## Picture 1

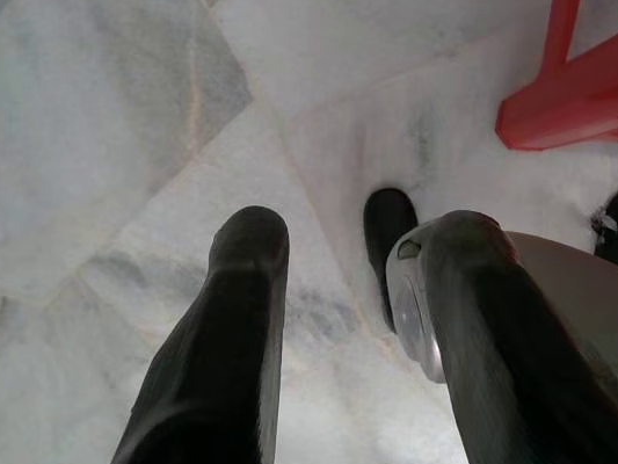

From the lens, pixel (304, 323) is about 26.1 in away.
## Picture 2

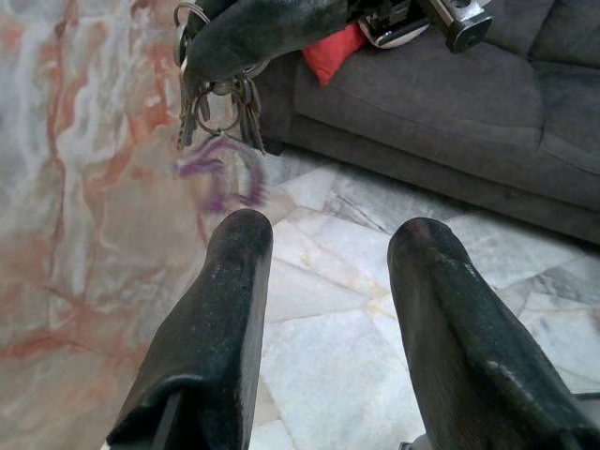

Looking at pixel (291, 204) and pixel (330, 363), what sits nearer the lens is pixel (330, 363).
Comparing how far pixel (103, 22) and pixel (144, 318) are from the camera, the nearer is pixel (103, 22).
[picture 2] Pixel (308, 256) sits 42.9 in from the camera.
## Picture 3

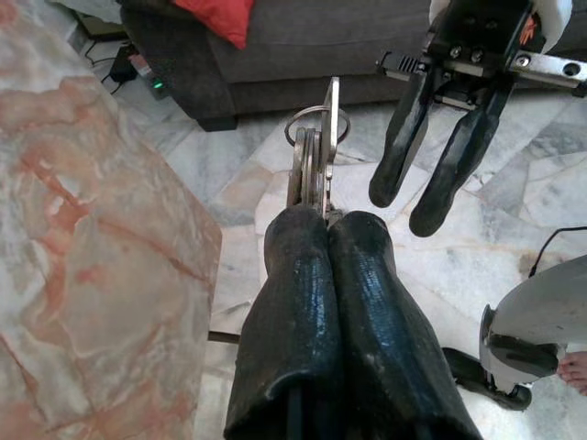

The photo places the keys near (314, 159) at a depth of 4.7 in.
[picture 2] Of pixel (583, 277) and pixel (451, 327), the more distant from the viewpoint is pixel (583, 277).
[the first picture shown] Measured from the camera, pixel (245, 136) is 24.9 in away.
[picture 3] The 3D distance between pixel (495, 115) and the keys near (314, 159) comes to 4.3 in.
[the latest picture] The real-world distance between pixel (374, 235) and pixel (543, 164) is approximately 46.8 in.
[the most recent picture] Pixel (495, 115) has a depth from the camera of 6.9 in.
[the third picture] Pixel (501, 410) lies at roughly 30.1 in from the camera.
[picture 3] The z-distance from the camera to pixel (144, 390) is 20.5 in.
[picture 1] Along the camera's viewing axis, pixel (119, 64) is 25.1 in out.
